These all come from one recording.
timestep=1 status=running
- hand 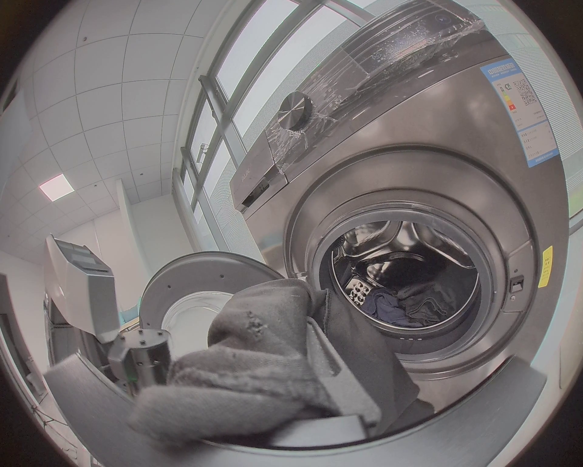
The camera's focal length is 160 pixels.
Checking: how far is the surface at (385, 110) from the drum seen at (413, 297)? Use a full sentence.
From the surface at (385, 110) to the drum seen at (413, 297) it is 38.0 centimetres.
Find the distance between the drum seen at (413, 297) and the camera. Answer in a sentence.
The camera's distance to the drum seen at (413, 297) comes out to 29.9 centimetres.
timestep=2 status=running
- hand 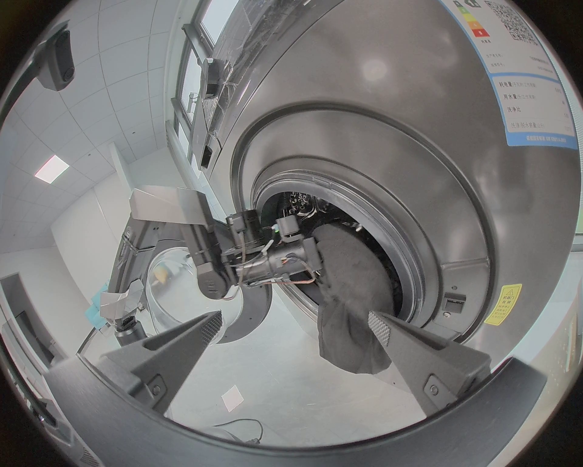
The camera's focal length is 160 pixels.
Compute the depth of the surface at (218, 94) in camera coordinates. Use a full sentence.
The range from the camera to the surface at (218, 94) is 14.8 centimetres.
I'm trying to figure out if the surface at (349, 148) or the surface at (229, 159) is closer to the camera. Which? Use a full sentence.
Of the surface at (229, 159) and the surface at (349, 148), the one nearer the lens is the surface at (349, 148).
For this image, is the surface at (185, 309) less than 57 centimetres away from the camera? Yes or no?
yes
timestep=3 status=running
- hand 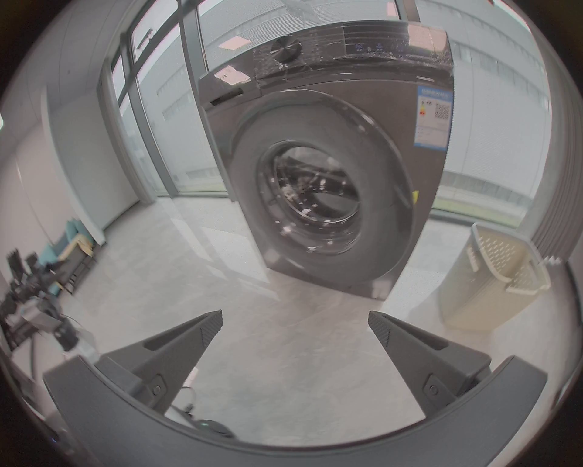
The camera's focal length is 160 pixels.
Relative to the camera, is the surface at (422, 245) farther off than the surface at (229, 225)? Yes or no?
no
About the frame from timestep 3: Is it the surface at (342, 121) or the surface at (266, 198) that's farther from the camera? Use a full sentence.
Of the pair the surface at (342, 121) and the surface at (266, 198), the one farther out is the surface at (266, 198).
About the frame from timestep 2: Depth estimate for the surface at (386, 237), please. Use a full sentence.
The distance from the camera to the surface at (386, 237) is 12.5 centimetres.
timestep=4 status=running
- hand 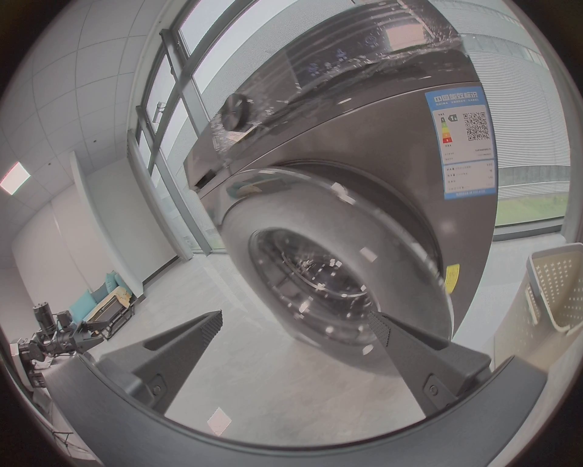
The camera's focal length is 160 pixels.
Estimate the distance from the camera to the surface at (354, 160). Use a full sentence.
From the viewpoint of this photo, the surface at (354, 160) is 16.1 centimetres away.
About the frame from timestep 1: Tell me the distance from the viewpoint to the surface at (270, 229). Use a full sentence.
The range from the camera to the surface at (270, 229) is 35.2 centimetres.
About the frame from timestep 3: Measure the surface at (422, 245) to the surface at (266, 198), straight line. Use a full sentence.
The surface at (422, 245) and the surface at (266, 198) are 88.9 centimetres apart.
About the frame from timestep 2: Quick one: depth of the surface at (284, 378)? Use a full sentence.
The distance between the lens and the surface at (284, 378) is 47.4 centimetres.
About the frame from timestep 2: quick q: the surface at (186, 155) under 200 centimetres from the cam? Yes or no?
no
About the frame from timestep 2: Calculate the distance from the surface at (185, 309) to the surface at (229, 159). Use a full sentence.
As the crow flies, the surface at (185, 309) to the surface at (229, 159) is 44.0 centimetres.
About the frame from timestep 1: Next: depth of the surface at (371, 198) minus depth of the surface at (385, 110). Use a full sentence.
The surface at (371, 198) is more remote from the camera than the surface at (385, 110) by 6.3 centimetres.
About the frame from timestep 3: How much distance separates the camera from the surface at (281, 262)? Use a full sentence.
The range from the camera to the surface at (281, 262) is 70.0 centimetres.
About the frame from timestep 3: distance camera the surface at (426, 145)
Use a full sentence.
From the lens, the surface at (426, 145) is about 20.7 centimetres away.
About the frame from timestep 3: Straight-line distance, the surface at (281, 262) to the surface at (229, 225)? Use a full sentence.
In the real scene, the surface at (281, 262) and the surface at (229, 225) are separated by 72.0 centimetres, point to point.
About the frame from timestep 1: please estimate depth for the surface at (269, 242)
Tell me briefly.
The surface at (269, 242) sits 37.7 centimetres from the camera.
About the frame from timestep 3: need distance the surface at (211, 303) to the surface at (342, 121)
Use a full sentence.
distance from the surface at (211, 303) to the surface at (342, 121) is roughly 88.2 centimetres
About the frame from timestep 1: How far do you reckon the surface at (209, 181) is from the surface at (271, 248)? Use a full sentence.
Measured point to point, the surface at (209, 181) and the surface at (271, 248) are 234.4 centimetres apart.
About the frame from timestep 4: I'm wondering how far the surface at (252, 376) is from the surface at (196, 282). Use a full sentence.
The surface at (252, 376) lies at a distance from the surface at (196, 282) of about 152.5 centimetres.
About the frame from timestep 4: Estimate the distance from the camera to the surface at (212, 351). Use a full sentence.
Relative to the camera, the surface at (212, 351) sits at a depth of 73.6 centimetres.
